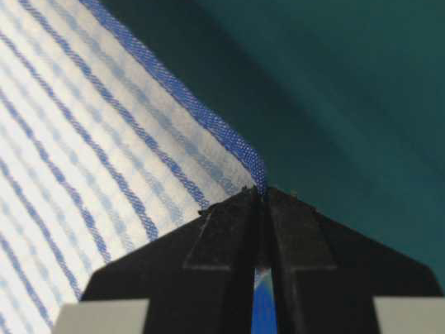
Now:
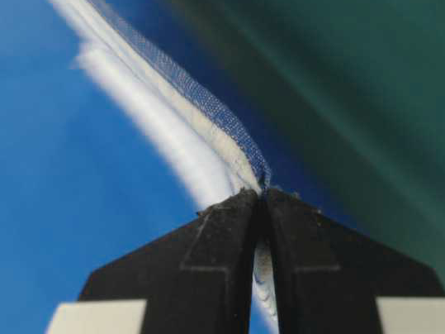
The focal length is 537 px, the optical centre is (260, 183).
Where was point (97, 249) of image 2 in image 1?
out of view
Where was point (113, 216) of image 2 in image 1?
out of view
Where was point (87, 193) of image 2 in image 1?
out of view
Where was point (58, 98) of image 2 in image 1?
out of view
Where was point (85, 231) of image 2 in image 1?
out of view
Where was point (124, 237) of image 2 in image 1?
out of view
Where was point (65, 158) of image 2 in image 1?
out of view
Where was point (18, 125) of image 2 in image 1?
out of view
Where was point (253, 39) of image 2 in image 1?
out of view
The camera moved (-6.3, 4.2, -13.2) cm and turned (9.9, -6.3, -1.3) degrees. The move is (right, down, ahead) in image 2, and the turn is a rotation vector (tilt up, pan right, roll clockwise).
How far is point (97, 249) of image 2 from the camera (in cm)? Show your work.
Same point in image 1: out of view, so can't triangulate
Depth ≈ 42.8 cm
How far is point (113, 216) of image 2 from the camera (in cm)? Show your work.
Same point in image 1: out of view, so can't triangulate
Depth ≈ 44.5 cm
